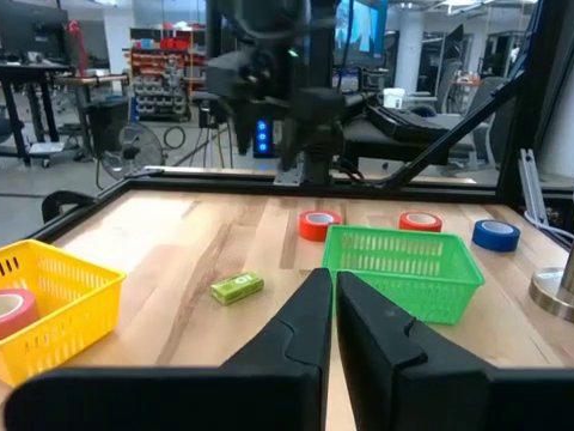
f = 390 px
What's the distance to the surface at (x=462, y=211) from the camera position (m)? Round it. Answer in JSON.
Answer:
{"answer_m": 0.70}
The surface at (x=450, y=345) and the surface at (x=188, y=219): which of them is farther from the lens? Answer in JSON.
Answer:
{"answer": "surface at (x=188, y=219)"}
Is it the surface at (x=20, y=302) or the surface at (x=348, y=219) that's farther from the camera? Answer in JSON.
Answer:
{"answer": "surface at (x=348, y=219)"}
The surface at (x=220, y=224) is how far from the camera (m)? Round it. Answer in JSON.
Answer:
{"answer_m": 0.60}
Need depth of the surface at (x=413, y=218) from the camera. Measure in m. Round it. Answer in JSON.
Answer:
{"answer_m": 0.61}
